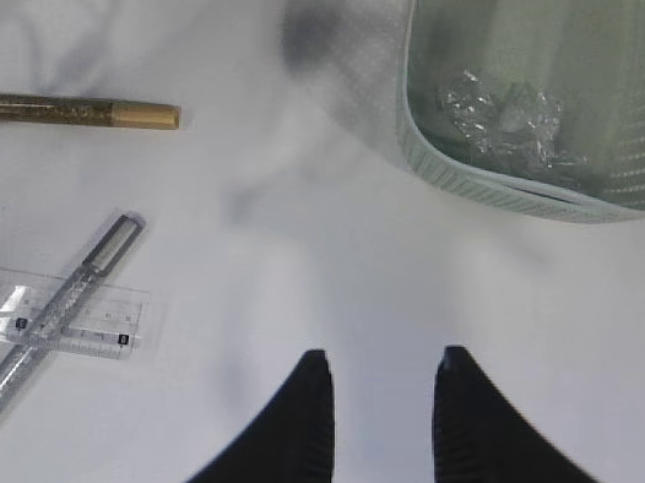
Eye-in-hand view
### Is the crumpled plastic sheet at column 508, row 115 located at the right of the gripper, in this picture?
Yes.

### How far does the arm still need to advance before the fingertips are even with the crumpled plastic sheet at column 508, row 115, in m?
Approximately 0.213 m.

